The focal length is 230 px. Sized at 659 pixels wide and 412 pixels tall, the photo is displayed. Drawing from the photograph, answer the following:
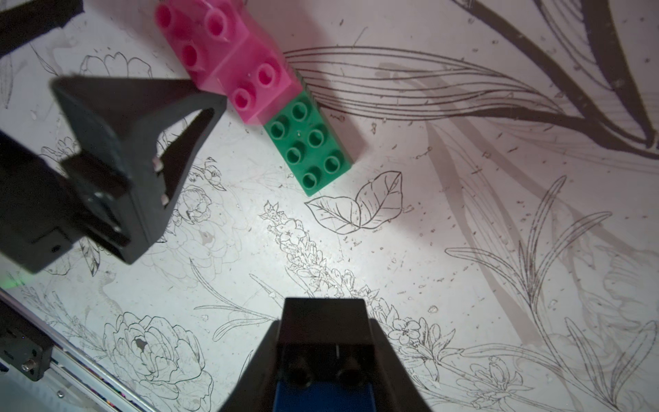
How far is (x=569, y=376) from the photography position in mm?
154

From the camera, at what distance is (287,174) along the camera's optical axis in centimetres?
16.1

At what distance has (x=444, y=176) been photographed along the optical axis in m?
0.140

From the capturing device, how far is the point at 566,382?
155 millimetres

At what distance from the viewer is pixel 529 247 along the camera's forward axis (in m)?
0.140

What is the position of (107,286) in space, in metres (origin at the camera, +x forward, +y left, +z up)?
(0.229, 0.214, -0.079)

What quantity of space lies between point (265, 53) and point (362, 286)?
0.483 ft

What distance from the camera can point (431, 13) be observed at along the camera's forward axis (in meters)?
0.122

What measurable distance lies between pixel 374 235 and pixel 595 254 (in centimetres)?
12.5

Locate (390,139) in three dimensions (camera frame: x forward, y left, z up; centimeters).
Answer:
(14.1, -4.0, 3.5)

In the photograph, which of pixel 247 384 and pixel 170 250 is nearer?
pixel 247 384

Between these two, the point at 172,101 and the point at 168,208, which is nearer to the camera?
the point at 172,101

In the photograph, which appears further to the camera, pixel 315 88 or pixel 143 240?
pixel 315 88

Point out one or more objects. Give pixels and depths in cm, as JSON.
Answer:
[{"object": "green brick", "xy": [309, 142], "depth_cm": 12.9}, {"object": "blue brick", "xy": [323, 396], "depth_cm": 7.7}, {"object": "black brick", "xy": [323, 321], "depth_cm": 8.6}]

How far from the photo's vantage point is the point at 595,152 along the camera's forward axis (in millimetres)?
122

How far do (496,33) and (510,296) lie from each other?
14.4 cm

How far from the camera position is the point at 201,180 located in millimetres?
176

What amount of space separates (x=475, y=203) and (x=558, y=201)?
0.138 ft
